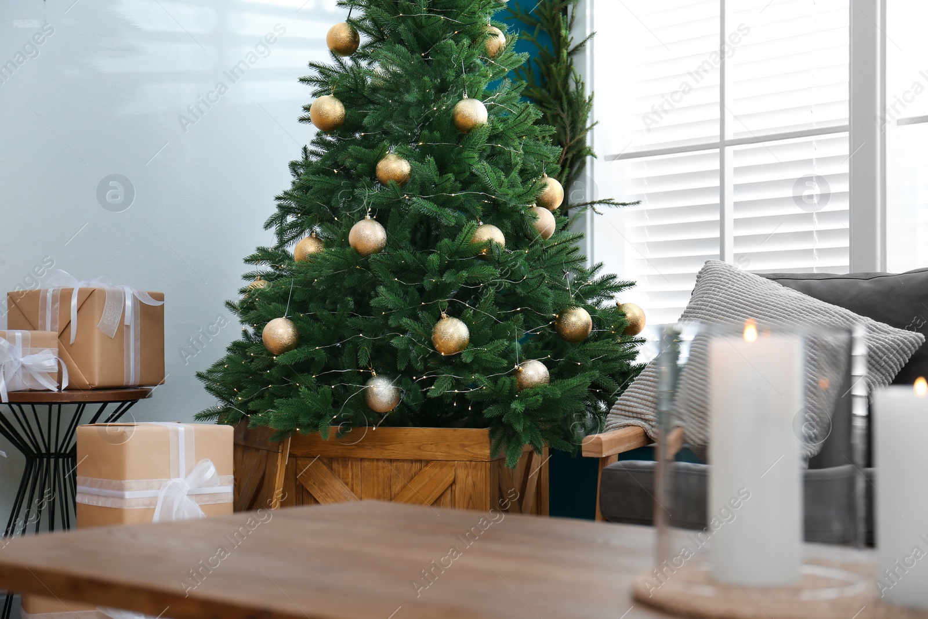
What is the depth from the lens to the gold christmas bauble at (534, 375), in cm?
182.5
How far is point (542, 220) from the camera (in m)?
2.117
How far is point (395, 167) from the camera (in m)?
1.945
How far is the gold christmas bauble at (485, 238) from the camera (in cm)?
189.2
